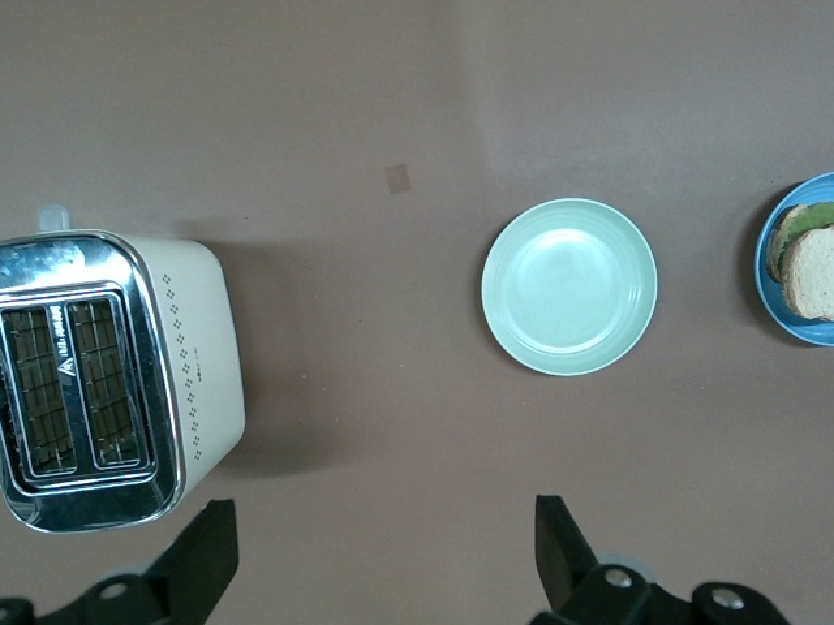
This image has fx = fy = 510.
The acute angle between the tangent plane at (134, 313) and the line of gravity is 82 degrees.
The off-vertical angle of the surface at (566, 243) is 87 degrees.
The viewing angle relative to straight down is 6 degrees.
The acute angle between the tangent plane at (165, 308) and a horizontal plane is 87 degrees.
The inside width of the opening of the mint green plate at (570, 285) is 18.2 centimetres.
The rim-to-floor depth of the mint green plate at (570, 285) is 1.3 centimetres.
